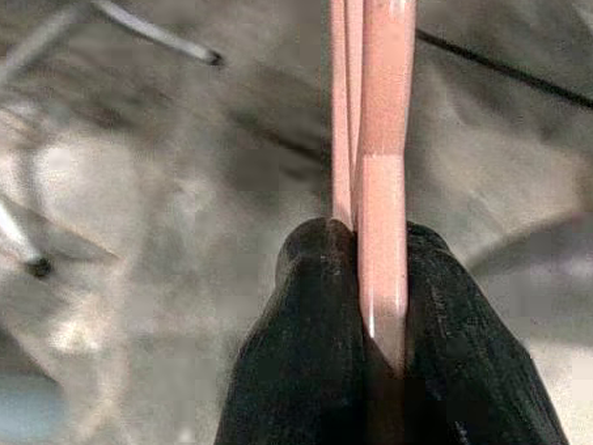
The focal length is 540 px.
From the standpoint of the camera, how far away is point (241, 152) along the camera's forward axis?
917mm

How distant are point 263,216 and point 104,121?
31.9 cm

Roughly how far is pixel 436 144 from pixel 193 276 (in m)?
0.508

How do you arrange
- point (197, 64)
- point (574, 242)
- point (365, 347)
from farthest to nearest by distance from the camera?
point (197, 64), point (574, 242), point (365, 347)

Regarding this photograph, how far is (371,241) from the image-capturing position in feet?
0.229

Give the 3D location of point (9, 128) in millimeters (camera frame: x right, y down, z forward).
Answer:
(-470, -154, 883)

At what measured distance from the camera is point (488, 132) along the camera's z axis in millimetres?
1017

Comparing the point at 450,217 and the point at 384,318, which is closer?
the point at 384,318

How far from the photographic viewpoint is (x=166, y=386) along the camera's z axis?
2.490 ft

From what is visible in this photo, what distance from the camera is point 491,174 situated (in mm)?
972

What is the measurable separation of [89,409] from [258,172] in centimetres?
43.7

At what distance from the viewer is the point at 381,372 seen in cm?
6.7

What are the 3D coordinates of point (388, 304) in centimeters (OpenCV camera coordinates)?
(1.2, 1.1, 6.9)

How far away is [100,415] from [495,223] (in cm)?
70.1

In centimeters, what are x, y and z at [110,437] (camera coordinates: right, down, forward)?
(-25.0, 29.0, 72.6)

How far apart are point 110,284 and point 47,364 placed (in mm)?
135

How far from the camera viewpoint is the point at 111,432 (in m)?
0.729

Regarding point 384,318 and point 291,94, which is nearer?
point 384,318

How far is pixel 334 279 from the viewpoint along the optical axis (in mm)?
70

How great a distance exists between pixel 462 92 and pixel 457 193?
244 millimetres

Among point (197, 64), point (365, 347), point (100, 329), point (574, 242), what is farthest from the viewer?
point (197, 64)

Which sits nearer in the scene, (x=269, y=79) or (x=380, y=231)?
(x=380, y=231)

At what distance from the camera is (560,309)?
14.05 inches
